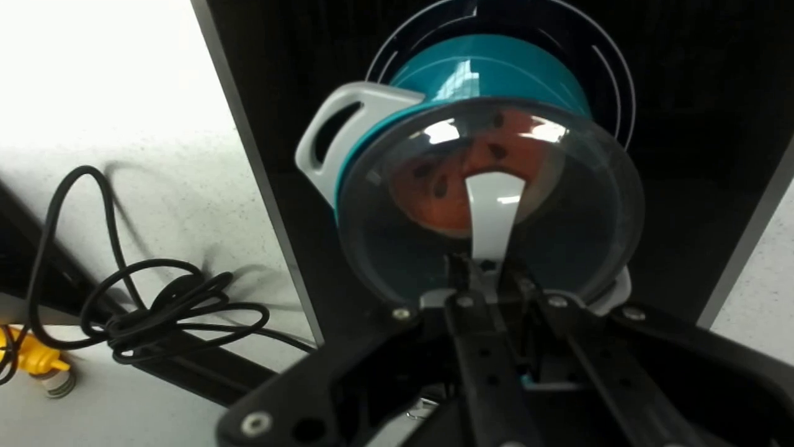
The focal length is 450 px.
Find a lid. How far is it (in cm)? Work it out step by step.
Position in the image: (494, 179)
Edges: (338, 202), (642, 198)
Apparent span = √((642 − 338)² + (202 − 198)²) = 304 px
Physical span ≈ 10.8 cm
Depth = focal length × physical span ÷ apparent span = 450 × 10.8 ÷ 304 = 16.0 cm
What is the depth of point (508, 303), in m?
0.144
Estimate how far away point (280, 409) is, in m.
0.087
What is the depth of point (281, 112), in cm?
26.6
